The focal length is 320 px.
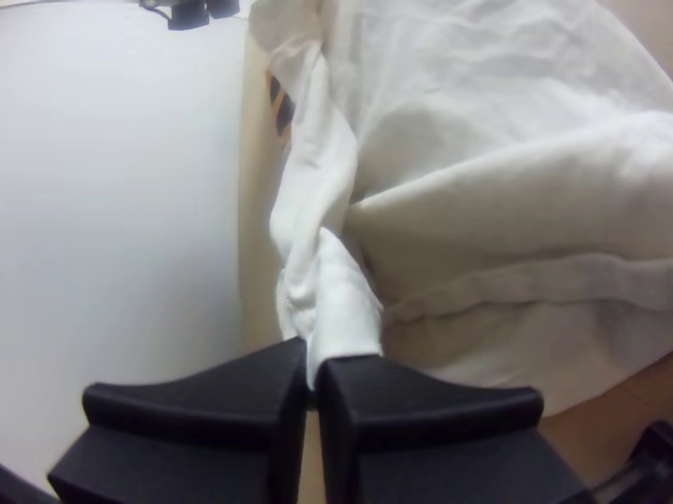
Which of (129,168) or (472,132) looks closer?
(472,132)

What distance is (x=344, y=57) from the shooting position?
0.862 ft

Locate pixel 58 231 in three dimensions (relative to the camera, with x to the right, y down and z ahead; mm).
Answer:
(-576, -48, 486)

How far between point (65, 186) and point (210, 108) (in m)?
0.440

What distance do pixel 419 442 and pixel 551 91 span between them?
0.491 feet

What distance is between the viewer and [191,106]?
74.7 centimetres

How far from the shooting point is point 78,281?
48.9 centimetres

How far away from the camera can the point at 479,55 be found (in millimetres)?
139

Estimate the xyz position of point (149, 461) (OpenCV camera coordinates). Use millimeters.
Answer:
(-24, 27, 30)

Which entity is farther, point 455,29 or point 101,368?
point 101,368

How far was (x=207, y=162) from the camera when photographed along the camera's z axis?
2.374ft

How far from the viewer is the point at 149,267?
0.579 m

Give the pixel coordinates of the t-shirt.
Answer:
(334,290)

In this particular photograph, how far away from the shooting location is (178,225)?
63.9 cm

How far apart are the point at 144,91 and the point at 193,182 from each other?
0.332 metres

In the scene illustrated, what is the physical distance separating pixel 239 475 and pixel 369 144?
0.684 ft

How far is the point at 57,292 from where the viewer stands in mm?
456

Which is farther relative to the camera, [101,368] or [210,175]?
[210,175]
